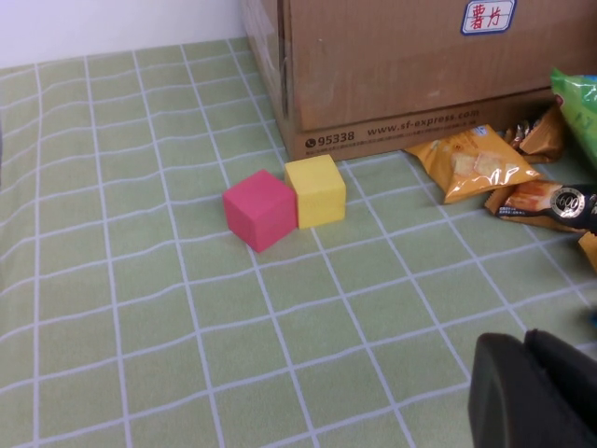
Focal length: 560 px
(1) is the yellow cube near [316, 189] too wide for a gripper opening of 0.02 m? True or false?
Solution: true
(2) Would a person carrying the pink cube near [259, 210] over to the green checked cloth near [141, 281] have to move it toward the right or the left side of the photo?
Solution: left
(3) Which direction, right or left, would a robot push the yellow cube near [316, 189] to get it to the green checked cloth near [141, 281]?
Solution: left
